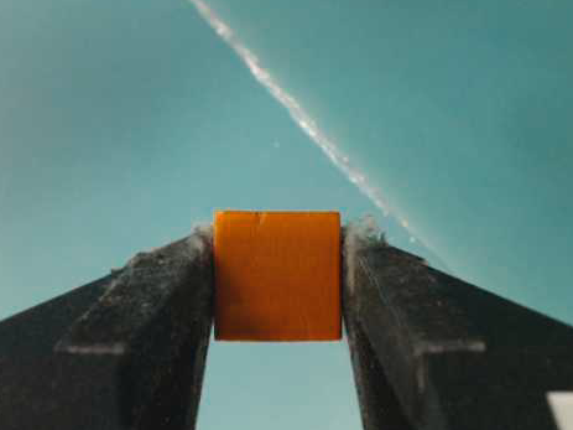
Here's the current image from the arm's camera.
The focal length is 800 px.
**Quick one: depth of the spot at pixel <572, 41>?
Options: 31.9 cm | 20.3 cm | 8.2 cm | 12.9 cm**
31.9 cm

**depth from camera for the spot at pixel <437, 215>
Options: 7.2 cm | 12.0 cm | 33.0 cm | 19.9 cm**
33.0 cm

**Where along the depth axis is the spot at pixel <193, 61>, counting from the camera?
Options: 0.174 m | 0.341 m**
0.341 m

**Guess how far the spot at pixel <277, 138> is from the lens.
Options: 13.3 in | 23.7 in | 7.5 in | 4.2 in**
13.3 in

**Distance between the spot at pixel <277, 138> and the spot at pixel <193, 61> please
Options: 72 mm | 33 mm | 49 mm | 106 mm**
49 mm

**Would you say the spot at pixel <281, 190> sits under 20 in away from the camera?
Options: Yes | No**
Yes

